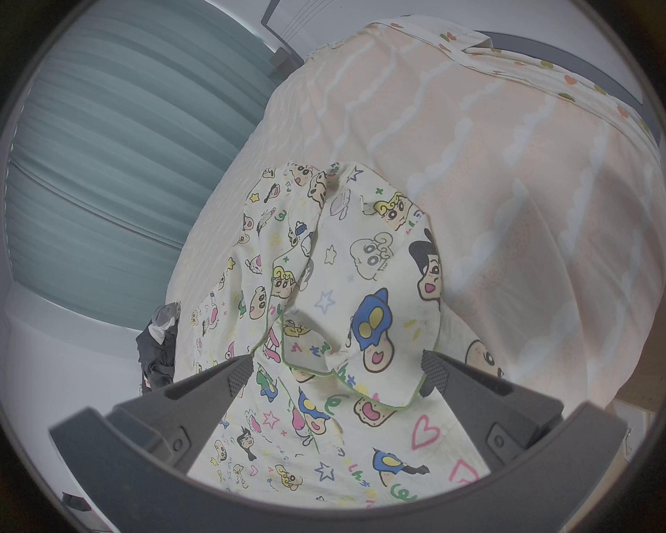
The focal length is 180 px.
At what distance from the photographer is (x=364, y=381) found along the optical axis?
11.5 centimetres

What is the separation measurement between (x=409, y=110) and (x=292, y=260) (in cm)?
23.9

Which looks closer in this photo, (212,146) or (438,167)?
(438,167)

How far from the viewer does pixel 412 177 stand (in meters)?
0.154

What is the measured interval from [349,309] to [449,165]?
16.2cm

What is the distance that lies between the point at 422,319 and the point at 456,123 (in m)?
0.195

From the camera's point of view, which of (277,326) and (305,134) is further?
(305,134)

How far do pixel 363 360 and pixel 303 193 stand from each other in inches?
8.35

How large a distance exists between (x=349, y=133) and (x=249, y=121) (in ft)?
4.518

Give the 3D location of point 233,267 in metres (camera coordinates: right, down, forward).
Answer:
(-0.181, 0.002, 0.307)

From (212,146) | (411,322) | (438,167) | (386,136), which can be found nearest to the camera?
(411,322)

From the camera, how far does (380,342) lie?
11.9 cm

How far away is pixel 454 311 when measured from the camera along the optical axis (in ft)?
0.357

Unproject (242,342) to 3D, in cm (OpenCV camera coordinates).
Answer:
(-13.7, 11.6, 24.6)

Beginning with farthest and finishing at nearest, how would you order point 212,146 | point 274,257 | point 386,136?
1. point 212,146
2. point 274,257
3. point 386,136

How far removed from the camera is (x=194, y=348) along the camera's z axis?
0.401m

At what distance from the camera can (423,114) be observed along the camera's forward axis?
0.500ft

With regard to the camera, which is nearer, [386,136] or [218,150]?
[386,136]

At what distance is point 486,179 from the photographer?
11.2 cm

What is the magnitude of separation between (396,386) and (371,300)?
6.4 centimetres

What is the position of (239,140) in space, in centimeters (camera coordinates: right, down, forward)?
(-69.8, -96.0, 109.7)

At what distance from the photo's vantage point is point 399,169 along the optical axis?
0.536 ft

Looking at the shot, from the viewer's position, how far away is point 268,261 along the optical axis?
254 mm
